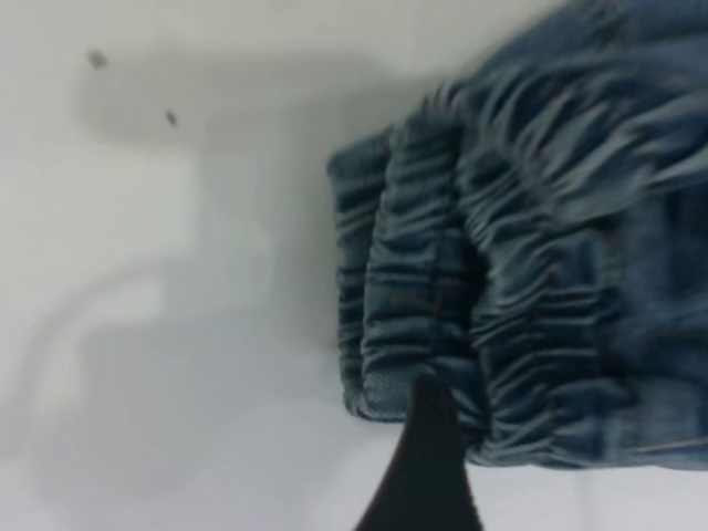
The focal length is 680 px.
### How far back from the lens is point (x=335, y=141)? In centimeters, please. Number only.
29.9

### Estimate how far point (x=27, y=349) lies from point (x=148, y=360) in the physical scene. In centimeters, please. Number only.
4.9

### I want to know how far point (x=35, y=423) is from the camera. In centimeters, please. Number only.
28.4

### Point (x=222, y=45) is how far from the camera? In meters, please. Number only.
0.293

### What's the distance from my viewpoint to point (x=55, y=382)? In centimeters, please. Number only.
28.5

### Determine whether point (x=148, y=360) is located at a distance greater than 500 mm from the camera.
No

